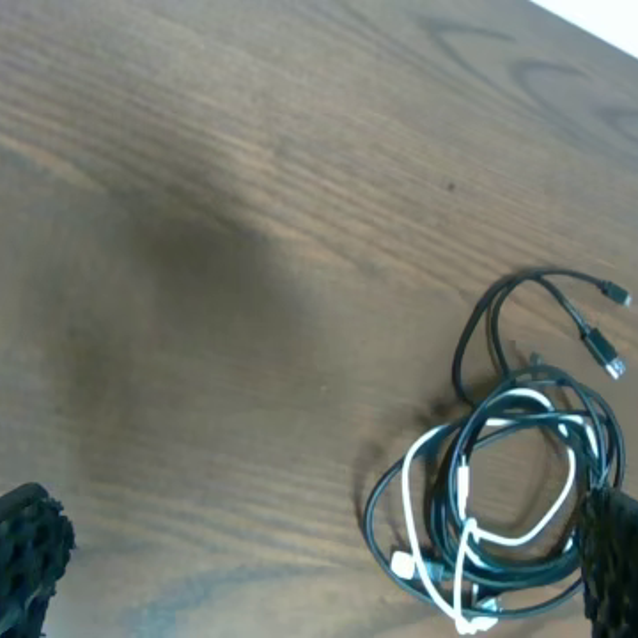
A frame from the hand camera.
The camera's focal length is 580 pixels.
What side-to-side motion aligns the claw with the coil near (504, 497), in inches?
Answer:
right: 4.7 in
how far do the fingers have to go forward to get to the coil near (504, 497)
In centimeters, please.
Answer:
21.3 cm
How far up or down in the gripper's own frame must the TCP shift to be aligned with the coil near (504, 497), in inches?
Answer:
down: 7.6 in
